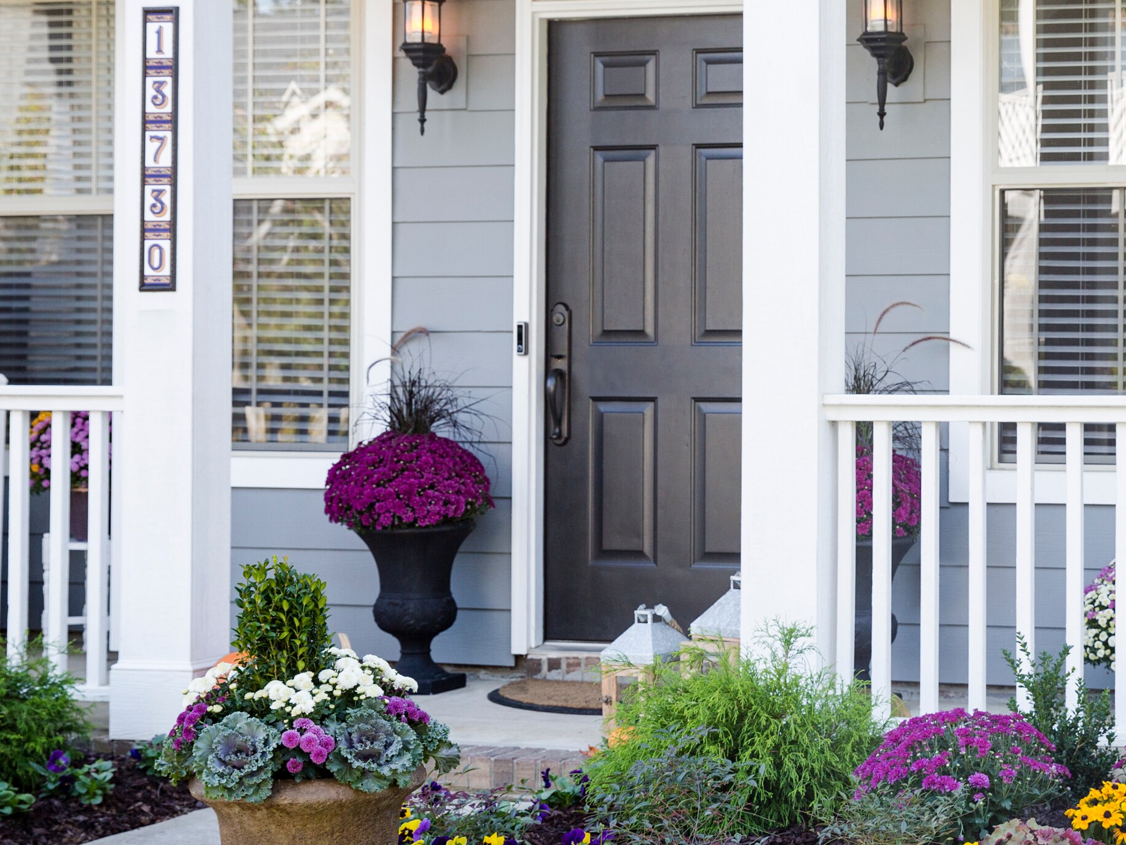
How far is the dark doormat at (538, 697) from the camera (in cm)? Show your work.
Edges: (488, 693), (601, 700)
Real span: about 35.1 cm
Apparent span = sqrt((601 - 488)^2 + (700 - 693)^2) = 113 px
Focal length: about 1680 px
Depth = focal length * real span / apparent span = 1680 * 35.1 / 113 = 521.8 cm
